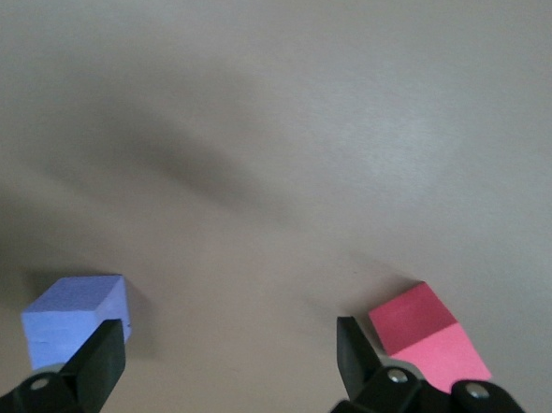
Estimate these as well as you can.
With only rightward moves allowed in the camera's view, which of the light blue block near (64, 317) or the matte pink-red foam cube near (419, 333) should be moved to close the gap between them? the light blue block
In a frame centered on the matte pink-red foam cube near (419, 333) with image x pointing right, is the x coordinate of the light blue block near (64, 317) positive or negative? negative
